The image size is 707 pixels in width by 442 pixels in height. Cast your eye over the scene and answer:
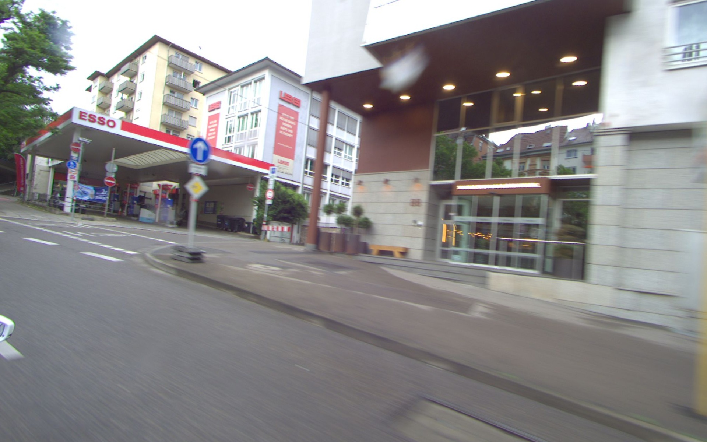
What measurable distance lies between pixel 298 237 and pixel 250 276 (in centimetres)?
3165

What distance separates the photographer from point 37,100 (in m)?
20.6

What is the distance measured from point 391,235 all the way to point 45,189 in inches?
1860

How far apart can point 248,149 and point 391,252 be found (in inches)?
1029

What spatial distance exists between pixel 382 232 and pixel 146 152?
76.5ft

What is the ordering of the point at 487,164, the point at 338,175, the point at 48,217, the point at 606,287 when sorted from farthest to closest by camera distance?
the point at 338,175
the point at 48,217
the point at 487,164
the point at 606,287

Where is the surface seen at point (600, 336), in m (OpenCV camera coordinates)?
(4.30, 1.78, 6.39)

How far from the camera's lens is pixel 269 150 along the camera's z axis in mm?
36030

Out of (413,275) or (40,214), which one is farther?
(40,214)

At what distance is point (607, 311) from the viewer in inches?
340

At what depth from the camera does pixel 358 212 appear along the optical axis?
13723 mm

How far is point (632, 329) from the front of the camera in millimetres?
7074

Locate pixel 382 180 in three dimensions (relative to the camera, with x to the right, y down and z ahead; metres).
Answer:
(1.24, -2.18, 16.43)

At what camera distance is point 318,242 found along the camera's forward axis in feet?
48.7

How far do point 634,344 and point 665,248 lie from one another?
382 cm

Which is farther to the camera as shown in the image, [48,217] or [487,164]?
[48,217]

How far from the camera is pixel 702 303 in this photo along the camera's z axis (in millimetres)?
3771

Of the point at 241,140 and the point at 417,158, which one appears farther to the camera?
the point at 241,140

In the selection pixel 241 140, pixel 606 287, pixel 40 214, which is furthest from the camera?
pixel 241 140

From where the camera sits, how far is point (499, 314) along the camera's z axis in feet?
23.6

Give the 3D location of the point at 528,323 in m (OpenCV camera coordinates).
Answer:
(3.17, 1.63, 6.65)

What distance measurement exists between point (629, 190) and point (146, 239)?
624 inches

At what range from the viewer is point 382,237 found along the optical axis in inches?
634
